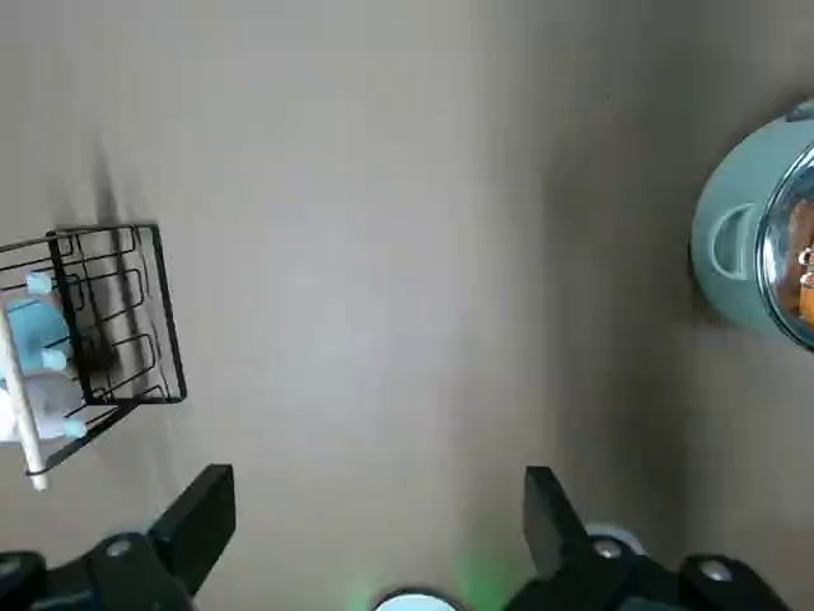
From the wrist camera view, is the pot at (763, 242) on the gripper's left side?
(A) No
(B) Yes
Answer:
(A) No
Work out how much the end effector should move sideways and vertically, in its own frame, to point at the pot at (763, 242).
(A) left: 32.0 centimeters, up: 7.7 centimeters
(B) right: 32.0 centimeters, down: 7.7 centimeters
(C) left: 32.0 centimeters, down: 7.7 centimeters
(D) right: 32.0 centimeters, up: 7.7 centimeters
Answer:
(D) right: 32.0 centimeters, up: 7.7 centimeters
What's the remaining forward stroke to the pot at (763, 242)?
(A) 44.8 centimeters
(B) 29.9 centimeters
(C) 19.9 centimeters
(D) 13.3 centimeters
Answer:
(B) 29.9 centimeters
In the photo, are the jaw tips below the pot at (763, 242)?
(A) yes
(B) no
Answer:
(A) yes
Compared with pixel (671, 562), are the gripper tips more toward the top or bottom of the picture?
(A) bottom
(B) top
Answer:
(B) top
